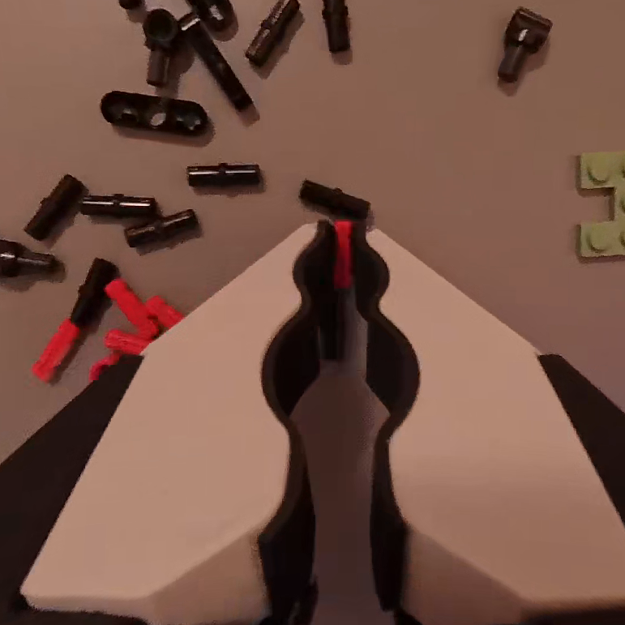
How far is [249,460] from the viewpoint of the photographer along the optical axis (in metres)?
0.079

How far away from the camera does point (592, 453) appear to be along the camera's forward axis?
7.8 centimetres

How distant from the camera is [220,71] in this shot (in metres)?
0.141

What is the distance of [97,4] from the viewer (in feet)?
0.480

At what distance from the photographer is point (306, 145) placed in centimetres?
15.1

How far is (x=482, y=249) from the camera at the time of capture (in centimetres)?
15.5
